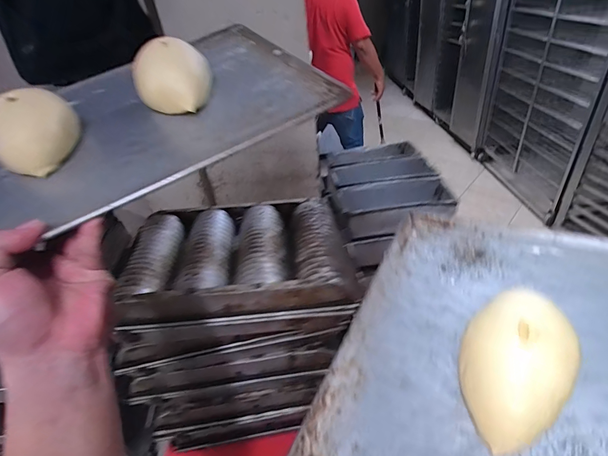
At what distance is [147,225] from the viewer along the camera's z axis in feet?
2.335

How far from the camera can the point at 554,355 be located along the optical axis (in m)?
0.249

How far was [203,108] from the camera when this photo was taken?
1.236 ft

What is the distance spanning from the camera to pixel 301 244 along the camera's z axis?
619mm

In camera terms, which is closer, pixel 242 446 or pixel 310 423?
pixel 310 423

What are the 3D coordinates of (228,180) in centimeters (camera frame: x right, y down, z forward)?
(-25.7, -16.2, 118.2)

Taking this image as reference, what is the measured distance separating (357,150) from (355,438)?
81.4 cm

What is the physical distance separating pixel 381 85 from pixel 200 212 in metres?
2.107

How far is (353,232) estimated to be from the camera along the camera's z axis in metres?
0.720

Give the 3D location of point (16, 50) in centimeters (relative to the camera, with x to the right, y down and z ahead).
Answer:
(-65.7, -40.5, 79.8)

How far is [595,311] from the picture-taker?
1.032 ft

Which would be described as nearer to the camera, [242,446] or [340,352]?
[340,352]

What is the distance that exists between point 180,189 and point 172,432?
0.682m

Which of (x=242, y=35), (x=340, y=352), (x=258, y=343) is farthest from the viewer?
(x=258, y=343)

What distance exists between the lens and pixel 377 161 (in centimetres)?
89.5

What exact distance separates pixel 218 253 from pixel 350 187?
0.341 metres

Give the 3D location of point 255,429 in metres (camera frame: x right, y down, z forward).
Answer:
(-0.102, 0.421, 0.731)

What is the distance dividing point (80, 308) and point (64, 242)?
0.057 metres

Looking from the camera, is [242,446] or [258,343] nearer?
[258,343]

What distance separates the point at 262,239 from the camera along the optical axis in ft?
2.039

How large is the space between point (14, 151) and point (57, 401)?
254 mm

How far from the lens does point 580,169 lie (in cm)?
215.8

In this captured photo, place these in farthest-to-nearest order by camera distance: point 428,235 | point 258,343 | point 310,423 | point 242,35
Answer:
point 258,343, point 242,35, point 428,235, point 310,423
